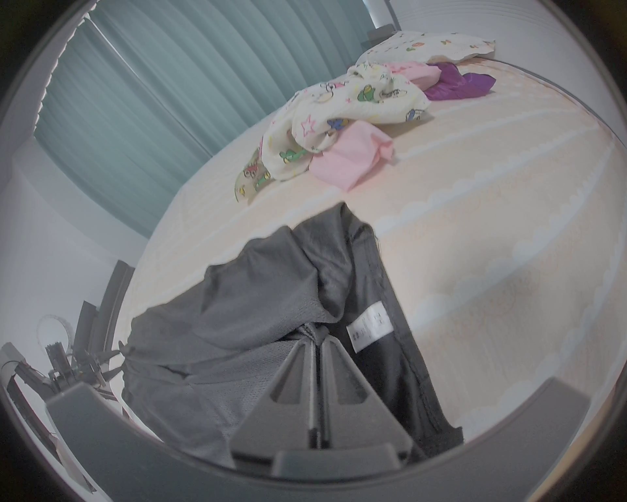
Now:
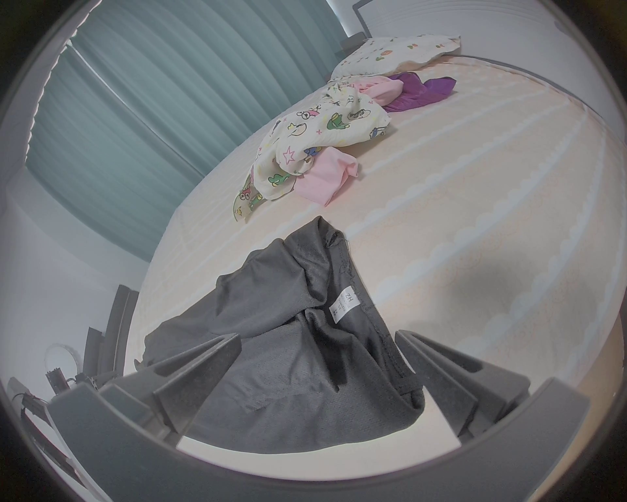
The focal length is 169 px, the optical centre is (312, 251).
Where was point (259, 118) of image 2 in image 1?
[274, 100]
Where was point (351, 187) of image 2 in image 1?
[381, 172]
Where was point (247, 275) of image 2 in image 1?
[242, 267]
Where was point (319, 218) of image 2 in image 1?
[343, 204]
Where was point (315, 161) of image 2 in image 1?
[339, 136]
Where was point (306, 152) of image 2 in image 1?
[329, 124]
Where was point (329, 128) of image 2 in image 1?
[360, 100]
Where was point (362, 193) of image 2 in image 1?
[397, 180]
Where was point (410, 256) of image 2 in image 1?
[461, 269]
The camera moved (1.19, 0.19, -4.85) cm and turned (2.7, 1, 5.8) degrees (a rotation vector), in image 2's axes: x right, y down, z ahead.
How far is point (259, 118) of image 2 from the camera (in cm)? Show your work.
In image 1: (274, 100)
Lens distortion: too large to triangulate
Depth by eye ≈ 113.1 cm
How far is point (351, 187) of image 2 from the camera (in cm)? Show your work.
In image 1: (381, 172)
Lens distortion: too large to triangulate
Depth by eye ≈ 22.4 cm
